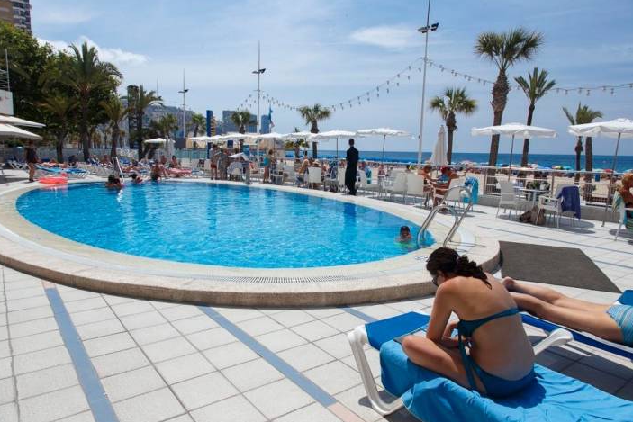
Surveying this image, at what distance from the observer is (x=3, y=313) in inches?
150

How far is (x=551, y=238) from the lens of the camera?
26.9 ft

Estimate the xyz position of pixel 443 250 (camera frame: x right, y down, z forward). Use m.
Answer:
(0.75, 0.23, 2.39)

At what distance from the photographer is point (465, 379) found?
2.19m

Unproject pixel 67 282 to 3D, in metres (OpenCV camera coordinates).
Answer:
(-2.82, 0.81, 4.57)

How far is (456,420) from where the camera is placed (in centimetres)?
205

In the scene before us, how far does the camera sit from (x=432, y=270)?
7.77 feet

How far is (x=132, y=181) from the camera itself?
1816 centimetres

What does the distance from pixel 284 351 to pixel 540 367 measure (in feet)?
5.94

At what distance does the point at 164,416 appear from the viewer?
241 cm

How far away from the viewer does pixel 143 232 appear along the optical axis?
8.75m

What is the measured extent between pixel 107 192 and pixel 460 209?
41.0 feet

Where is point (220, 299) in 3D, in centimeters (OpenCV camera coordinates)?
(-99, 91, 415)

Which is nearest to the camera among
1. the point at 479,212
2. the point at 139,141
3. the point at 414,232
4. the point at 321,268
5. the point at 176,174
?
the point at 321,268

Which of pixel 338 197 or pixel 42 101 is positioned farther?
pixel 42 101

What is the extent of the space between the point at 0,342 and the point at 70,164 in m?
23.8

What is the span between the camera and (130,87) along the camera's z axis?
38.0 m

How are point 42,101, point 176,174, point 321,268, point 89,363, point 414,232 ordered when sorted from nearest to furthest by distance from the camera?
point 89,363 → point 321,268 → point 414,232 → point 176,174 → point 42,101

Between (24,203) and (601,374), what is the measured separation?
1346 centimetres

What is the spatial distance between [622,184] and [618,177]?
3.59 metres

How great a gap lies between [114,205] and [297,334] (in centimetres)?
1053

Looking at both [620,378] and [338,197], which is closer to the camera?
[620,378]

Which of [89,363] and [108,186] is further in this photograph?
[108,186]
